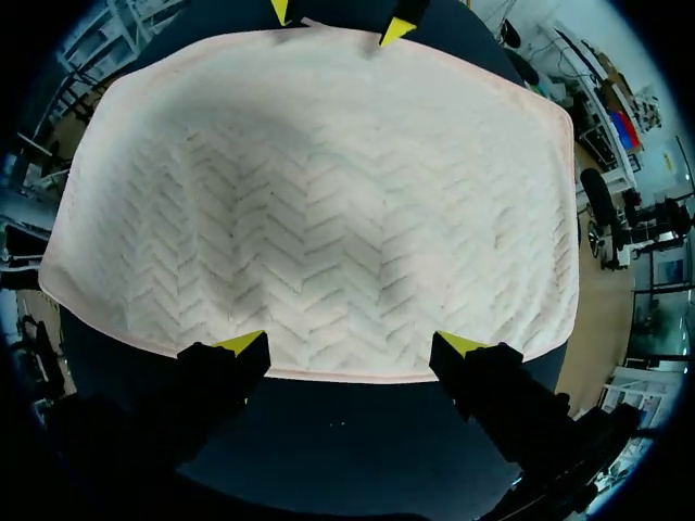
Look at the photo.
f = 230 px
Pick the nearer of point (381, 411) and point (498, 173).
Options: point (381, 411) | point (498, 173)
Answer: point (381, 411)
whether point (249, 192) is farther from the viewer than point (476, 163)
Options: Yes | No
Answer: No
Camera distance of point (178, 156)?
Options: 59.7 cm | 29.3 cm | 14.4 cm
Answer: 14.4 cm
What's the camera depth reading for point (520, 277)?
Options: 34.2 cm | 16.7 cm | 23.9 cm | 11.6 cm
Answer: 16.7 cm
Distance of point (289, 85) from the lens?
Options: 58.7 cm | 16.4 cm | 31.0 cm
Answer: 16.4 cm
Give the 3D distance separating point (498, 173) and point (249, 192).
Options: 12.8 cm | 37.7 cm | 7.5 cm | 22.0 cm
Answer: 22.0 cm
